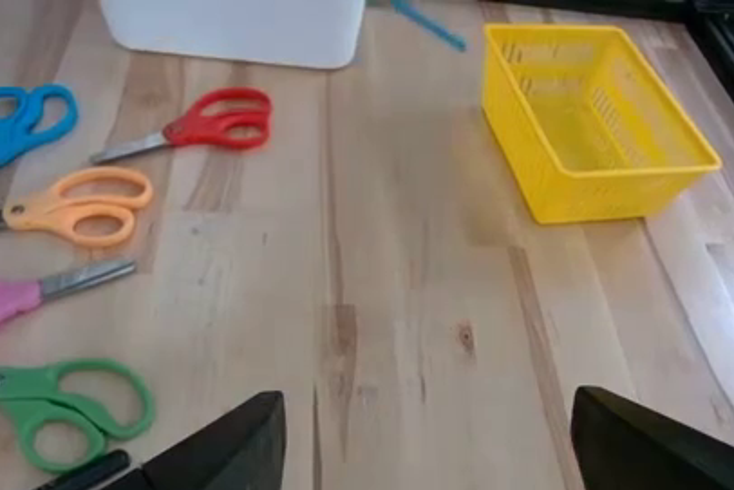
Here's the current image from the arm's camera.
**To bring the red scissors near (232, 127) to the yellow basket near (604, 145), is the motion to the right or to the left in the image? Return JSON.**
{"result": "right"}

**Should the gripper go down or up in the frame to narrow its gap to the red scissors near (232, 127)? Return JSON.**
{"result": "up"}

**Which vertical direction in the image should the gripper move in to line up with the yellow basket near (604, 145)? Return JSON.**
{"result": "up"}

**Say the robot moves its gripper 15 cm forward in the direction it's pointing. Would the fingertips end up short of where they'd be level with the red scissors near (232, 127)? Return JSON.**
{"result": true}

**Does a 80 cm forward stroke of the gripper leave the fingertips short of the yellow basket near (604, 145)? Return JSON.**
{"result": false}

